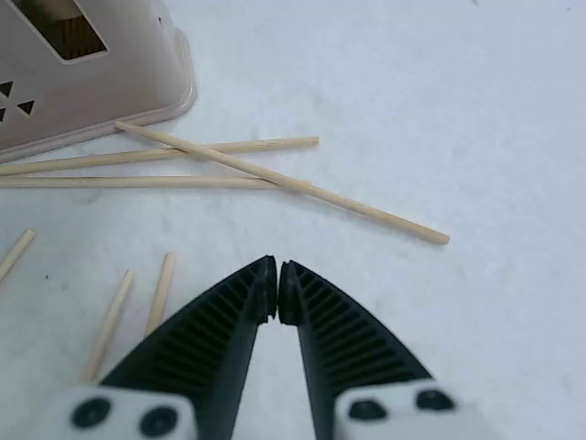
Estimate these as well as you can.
Query: Say which is more distant from the camera: pixel (306, 35) or pixel (525, 296).
A) pixel (306, 35) B) pixel (525, 296)
Result: A
Query: How far is pixel (218, 86) from where the picture was taken?
A) 10.1 inches B) 19.2 inches C) 5.3 inches
Result: A
Query: What's the depth to pixel (299, 148)?
A) 6.5 inches B) 9.2 inches C) 13.0 inches
Result: B
Query: How far does the camera sit from pixel (123, 166)?
A) 4.7 inches B) 19.0 inches C) 38.0 inches D) 9.5 inches
Result: D
